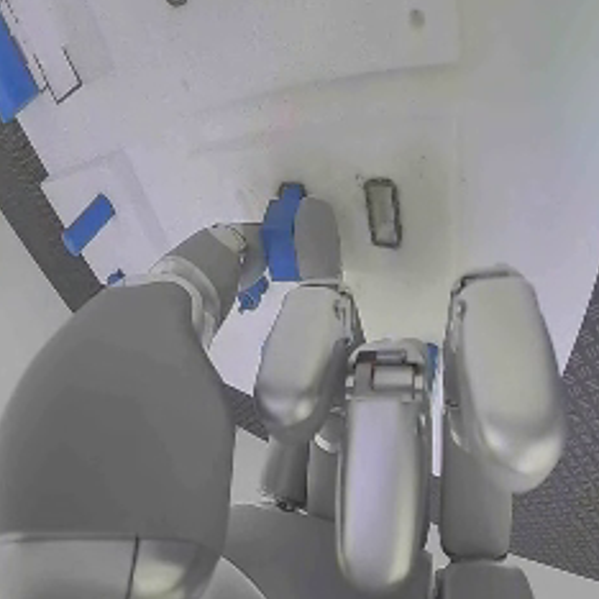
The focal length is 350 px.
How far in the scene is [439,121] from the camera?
100 mm

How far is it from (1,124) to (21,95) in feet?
0.595

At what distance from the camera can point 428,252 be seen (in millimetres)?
127

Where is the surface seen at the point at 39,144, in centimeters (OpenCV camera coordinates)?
(-22.7, -11.5, 24.1)

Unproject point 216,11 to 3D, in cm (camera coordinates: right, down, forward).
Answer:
(-2.6, -8.1, 10.3)

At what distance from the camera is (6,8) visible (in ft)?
0.458

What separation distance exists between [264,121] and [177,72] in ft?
0.136

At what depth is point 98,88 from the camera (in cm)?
16.4

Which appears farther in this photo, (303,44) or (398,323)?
(398,323)

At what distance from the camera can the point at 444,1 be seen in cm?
7.5

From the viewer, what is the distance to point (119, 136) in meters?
0.182

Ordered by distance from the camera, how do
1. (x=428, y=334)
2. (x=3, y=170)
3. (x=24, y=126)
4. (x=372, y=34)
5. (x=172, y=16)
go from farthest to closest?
(x=3, y=170)
(x=24, y=126)
(x=428, y=334)
(x=172, y=16)
(x=372, y=34)

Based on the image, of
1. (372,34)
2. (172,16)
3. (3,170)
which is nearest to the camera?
(372,34)

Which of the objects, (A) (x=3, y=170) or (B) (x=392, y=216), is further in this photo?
(A) (x=3, y=170)

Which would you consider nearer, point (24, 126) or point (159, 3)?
point (159, 3)

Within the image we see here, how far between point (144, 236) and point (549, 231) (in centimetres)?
22.0

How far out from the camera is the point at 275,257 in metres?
0.127

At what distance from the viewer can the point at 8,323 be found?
3.848 feet

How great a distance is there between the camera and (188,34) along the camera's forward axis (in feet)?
0.374

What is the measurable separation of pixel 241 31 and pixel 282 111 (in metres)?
0.029

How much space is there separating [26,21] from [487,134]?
0.729ft

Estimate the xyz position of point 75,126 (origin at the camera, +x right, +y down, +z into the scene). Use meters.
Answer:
(-0.152, -0.099, 0.198)

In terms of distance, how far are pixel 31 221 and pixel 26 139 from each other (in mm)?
195
